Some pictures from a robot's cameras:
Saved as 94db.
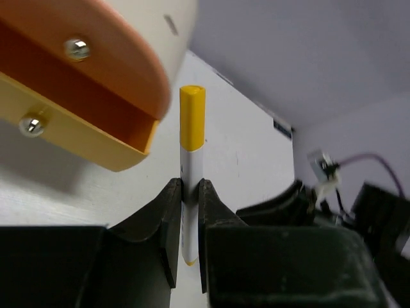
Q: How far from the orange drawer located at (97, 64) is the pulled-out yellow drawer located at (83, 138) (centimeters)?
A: 7.8
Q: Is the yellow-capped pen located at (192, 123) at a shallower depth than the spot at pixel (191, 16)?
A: Yes.
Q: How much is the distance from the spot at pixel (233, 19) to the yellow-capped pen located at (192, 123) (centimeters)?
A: 56.7
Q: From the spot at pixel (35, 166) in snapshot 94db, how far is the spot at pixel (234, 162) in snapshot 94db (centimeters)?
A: 44.5
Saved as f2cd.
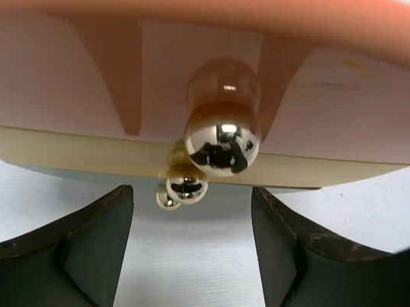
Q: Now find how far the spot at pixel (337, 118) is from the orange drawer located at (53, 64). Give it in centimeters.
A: 8.2
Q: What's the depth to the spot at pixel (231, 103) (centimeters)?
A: 8.6
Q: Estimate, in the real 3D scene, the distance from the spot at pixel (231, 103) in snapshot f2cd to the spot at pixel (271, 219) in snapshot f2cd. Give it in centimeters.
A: 4.3
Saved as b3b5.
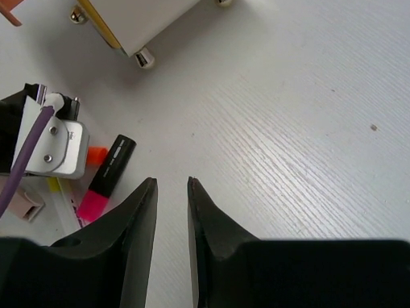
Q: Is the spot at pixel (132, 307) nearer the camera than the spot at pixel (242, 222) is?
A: Yes.
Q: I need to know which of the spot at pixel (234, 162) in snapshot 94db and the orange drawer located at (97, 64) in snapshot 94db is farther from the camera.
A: spot at pixel (234, 162) in snapshot 94db
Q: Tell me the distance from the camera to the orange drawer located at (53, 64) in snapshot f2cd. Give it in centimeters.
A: 7.1
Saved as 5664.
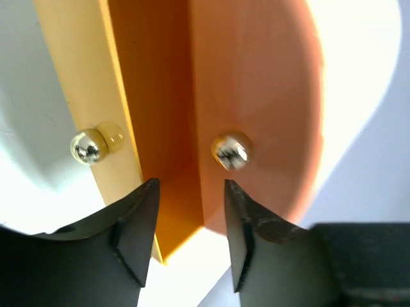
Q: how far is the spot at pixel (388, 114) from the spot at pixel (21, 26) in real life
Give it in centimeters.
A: 53.1
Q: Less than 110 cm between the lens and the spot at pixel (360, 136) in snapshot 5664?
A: Yes.
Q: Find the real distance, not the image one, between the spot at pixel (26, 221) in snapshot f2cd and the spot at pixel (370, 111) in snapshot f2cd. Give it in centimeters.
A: 27.8
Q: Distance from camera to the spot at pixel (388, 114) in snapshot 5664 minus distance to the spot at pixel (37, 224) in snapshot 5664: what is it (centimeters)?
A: 13.3
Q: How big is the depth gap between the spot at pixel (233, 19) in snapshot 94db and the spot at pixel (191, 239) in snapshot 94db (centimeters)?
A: 42.6
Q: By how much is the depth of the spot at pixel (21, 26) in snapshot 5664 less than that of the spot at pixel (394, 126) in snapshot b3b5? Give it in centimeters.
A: 9.9
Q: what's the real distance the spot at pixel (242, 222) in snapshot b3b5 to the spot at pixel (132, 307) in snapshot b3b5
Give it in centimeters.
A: 24.6
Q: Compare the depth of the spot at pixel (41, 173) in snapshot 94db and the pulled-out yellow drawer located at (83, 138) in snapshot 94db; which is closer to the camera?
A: pulled-out yellow drawer located at (83, 138) in snapshot 94db
